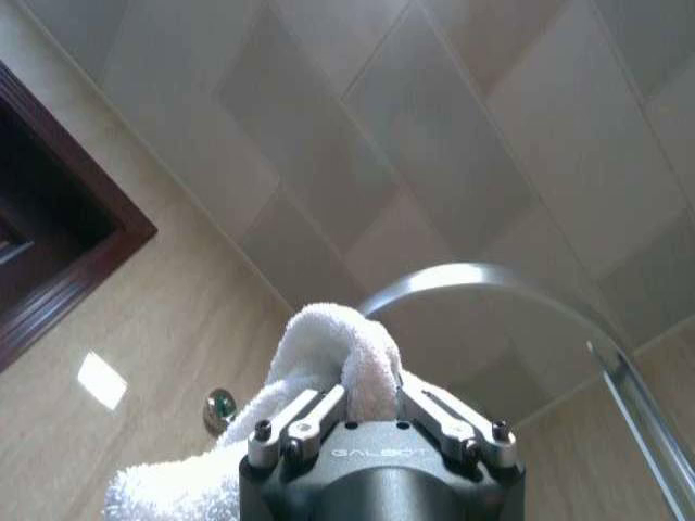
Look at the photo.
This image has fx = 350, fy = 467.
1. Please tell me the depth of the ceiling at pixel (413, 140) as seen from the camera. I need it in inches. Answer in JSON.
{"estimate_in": 40.4}
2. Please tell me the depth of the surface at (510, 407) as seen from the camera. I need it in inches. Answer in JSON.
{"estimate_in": 52.4}
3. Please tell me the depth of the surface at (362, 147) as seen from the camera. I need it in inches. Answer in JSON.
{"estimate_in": 41.6}
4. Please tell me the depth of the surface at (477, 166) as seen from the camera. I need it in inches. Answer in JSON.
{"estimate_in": 40.6}
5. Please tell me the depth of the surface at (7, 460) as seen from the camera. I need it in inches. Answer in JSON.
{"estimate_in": 24.8}
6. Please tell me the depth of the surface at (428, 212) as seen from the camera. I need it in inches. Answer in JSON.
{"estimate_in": 43.5}
